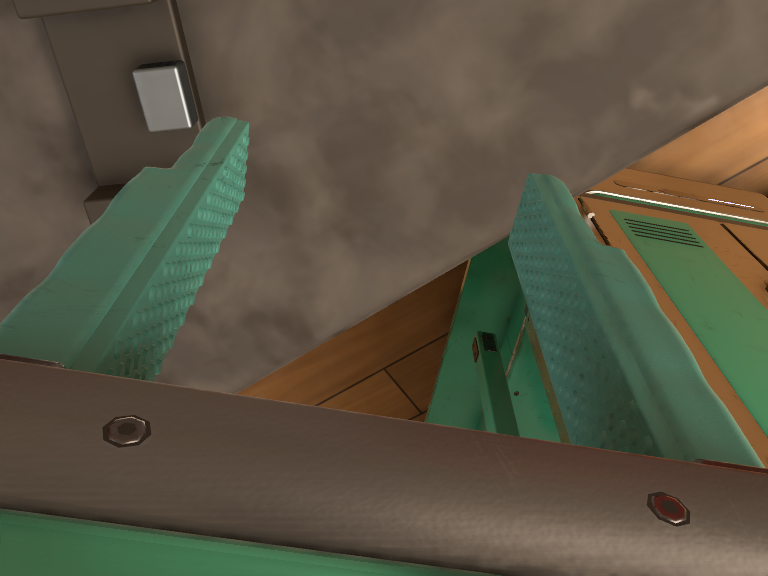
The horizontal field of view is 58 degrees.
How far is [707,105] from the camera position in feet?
1.130

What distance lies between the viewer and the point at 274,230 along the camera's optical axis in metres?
0.381

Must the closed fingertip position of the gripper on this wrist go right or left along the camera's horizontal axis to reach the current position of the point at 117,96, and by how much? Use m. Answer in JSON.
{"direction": "left", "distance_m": 0.129}

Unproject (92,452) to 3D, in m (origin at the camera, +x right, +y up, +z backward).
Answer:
(-0.029, -0.016, -0.068)

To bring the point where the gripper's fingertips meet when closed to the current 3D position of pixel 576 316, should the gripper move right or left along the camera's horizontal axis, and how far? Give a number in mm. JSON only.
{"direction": "right", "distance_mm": 40}

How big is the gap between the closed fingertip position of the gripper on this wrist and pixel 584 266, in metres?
0.073

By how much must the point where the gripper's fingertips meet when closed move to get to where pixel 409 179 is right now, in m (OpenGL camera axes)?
(0.013, 0.026, -0.159)

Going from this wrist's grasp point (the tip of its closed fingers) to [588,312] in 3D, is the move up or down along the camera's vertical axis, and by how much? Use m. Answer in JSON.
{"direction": "down", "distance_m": 0.035}

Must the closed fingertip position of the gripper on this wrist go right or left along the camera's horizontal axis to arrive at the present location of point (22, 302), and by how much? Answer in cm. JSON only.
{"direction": "left", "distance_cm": 5.5}

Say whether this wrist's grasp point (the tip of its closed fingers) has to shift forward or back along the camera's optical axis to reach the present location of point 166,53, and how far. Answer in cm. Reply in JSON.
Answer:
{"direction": "forward", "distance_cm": 12.0}

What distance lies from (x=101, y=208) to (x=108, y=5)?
9.6 cm

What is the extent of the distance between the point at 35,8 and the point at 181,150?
8.7 centimetres

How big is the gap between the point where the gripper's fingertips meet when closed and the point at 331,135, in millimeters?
158

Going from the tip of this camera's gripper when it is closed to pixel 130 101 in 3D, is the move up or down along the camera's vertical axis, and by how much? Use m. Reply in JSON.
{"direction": "up", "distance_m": 0.060}

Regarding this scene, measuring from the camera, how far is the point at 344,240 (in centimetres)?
38.4

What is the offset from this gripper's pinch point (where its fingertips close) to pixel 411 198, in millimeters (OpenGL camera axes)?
(15, 17, -165)

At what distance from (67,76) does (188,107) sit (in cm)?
6.2

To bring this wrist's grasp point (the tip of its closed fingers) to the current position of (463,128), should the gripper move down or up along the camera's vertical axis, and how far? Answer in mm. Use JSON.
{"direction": "up", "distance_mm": 50}

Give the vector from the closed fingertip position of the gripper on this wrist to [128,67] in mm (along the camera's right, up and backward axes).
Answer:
(-121, 74, -123)

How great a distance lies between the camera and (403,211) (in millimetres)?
374
